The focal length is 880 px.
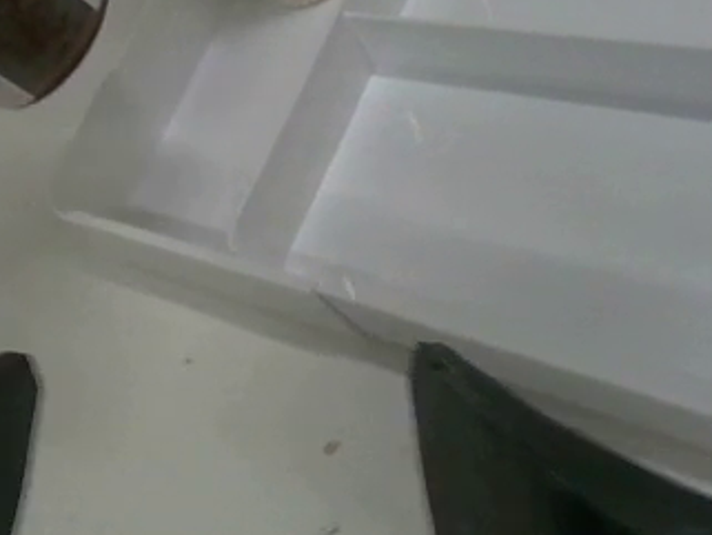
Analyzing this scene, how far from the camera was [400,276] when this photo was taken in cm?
30.0

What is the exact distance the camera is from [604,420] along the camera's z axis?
25.6cm

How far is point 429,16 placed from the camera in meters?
0.341

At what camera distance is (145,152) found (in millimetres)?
369

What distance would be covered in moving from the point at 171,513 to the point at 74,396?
71 millimetres

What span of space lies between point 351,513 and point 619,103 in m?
0.158

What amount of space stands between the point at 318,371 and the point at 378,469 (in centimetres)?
4.1

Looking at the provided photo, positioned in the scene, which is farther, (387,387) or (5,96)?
(387,387)

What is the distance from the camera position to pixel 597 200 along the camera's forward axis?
28.4cm

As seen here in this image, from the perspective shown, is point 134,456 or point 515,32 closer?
point 515,32

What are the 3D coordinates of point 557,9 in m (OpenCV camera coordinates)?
(0.071, -0.092, 0.320)

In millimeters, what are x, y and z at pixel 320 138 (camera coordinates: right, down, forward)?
(-14, -47, 322)

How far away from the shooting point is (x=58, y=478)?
1.072ft

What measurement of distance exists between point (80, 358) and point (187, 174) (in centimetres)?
8.8

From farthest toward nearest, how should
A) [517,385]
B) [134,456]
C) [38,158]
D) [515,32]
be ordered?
[38,158] → [134,456] → [515,32] → [517,385]

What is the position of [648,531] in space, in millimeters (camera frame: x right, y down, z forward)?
(23, 21, 73)

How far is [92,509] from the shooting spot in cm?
31.4

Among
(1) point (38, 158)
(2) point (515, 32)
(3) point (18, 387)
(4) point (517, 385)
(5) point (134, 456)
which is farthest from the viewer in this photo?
(1) point (38, 158)

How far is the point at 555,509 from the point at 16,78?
0.219 metres

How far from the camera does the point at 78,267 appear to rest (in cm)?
36.8

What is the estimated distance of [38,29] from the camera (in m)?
0.242

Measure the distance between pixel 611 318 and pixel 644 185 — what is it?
0.146 ft

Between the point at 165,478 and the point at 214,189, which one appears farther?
the point at 214,189
